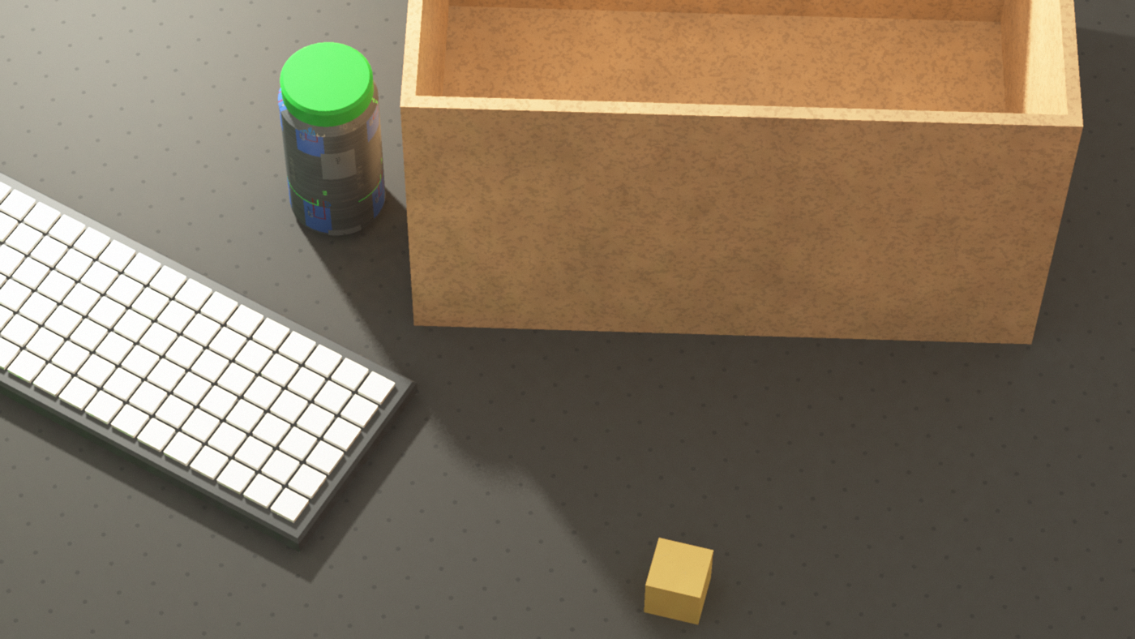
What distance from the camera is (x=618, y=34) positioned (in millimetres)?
2035

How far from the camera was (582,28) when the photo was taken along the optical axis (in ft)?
6.684

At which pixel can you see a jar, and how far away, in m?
(331,139), 1.857 m

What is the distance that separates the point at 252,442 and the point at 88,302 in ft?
0.477

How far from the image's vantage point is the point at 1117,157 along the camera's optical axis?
6.512 ft

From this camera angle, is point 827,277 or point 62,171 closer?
point 827,277

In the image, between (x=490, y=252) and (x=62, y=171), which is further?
(x=62, y=171)

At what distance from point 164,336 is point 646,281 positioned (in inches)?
11.63

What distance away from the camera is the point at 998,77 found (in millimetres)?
2017

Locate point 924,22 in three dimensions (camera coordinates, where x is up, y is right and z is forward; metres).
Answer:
(0.196, 0.235, 2.042)

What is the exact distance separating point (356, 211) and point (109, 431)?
0.210m

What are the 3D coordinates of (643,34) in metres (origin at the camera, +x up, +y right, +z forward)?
(0.187, 0.050, 2.035)

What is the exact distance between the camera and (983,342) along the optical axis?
75.01 inches

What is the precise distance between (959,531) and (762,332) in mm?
178

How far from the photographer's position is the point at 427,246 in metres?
1.839

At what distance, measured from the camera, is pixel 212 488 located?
1828mm

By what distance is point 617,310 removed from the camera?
74.36 inches
